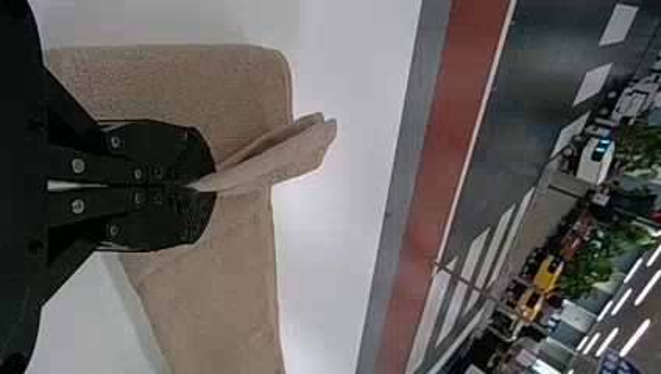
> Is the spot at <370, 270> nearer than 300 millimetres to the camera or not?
No
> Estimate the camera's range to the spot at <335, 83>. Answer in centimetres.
44.6 centimetres
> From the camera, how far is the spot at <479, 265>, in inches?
209.3 inches
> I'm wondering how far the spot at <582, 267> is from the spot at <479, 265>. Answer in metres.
6.225 metres
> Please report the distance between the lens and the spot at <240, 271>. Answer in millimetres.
452 millimetres
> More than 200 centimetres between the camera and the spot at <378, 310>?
Yes
